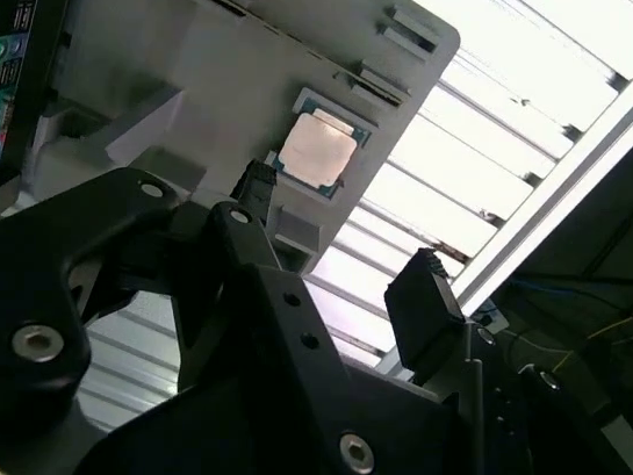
- Depth of point (5, 234) from the viewer?
- Maybe 7.4 centimeters.
- Is the camera more than 80 centimeters away from point (203, 177)? Write 1 for yes and 0 for no.
- 0
- How far away from the viewer does point (391, 148) sit?
- I'd say 32.0 centimeters.
- Judging from the image, how far is point (391, 148) from point (368, 283)?
- ~12.0 centimeters
- I want to know how far point (95, 224) is from point (203, 177).
- 25.3 centimeters or so.
- Estimate the camera's range to point (95, 224).
- Around 8.6 centimeters.
